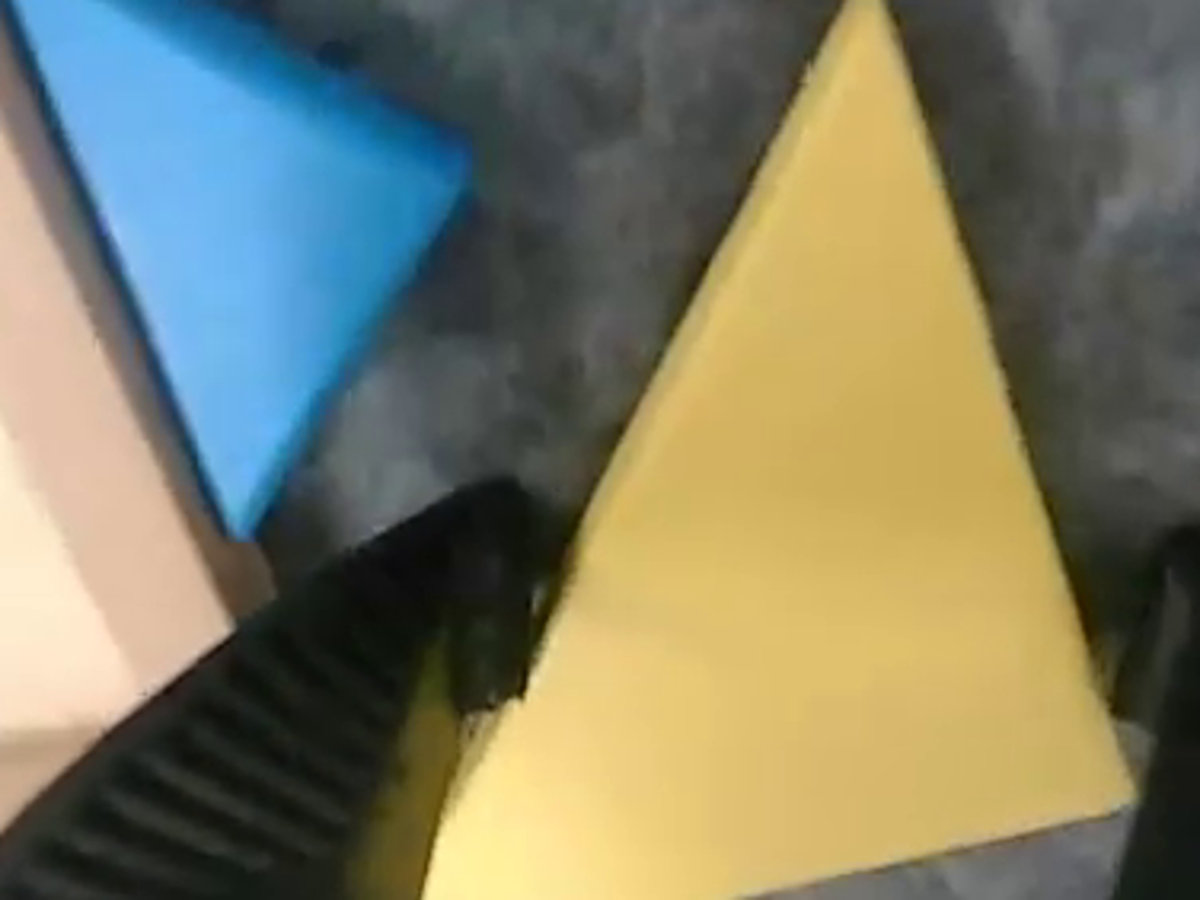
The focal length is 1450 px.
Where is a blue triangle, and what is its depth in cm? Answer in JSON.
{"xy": [263, 193], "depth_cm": 10.5}
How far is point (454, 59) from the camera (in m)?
0.108
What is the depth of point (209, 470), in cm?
11.4
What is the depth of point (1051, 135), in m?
0.108
